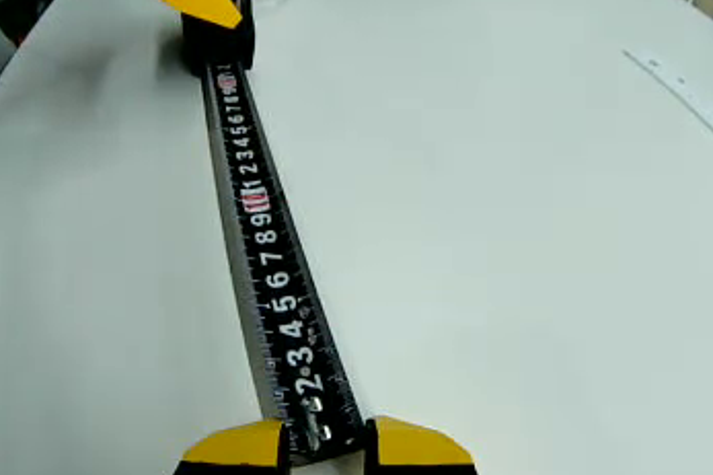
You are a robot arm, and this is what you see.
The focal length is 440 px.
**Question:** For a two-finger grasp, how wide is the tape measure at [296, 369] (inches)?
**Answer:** Best guess: 1.0 inches.

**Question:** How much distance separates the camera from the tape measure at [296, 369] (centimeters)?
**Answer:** The depth is 12.2 centimeters.

